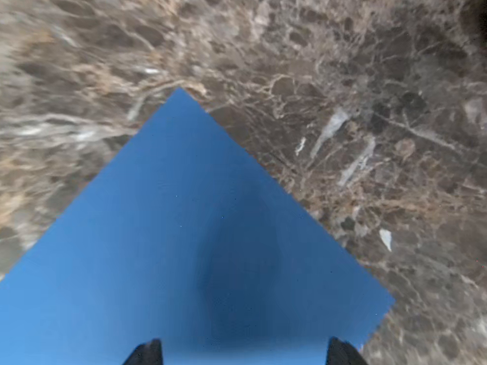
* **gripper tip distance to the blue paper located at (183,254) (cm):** 4
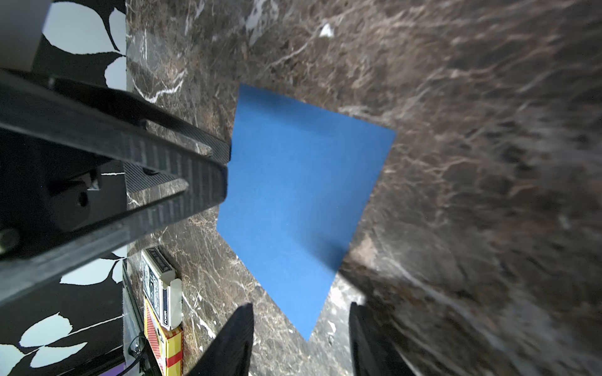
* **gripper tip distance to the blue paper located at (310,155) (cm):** 7
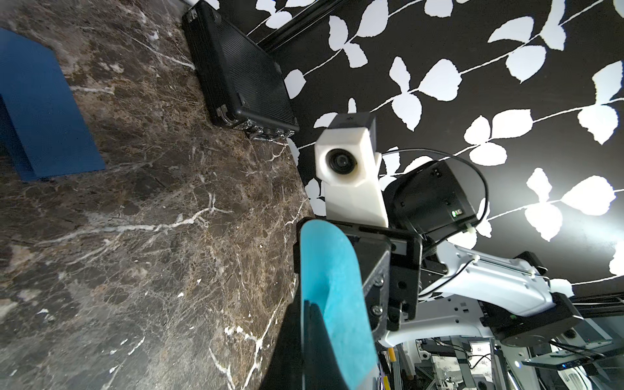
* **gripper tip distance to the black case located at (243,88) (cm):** 42
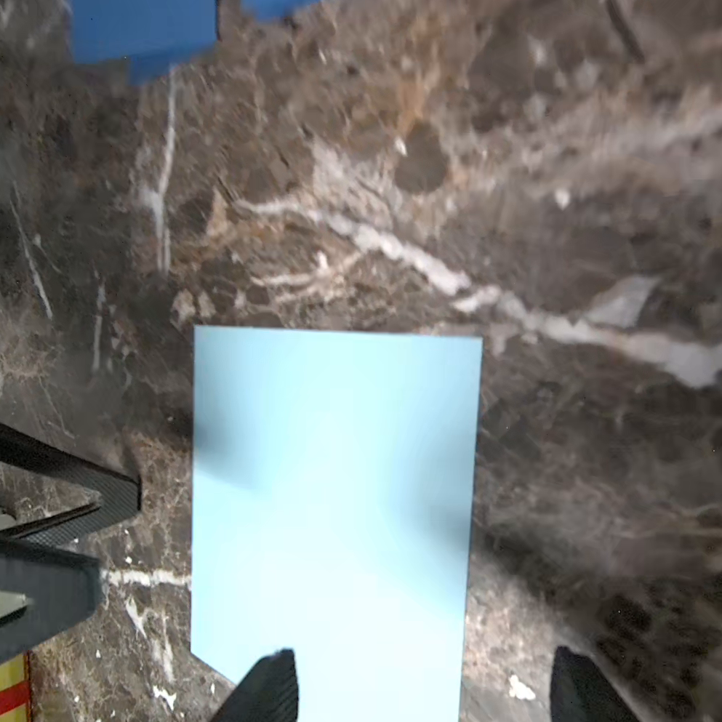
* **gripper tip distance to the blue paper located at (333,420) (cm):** 7
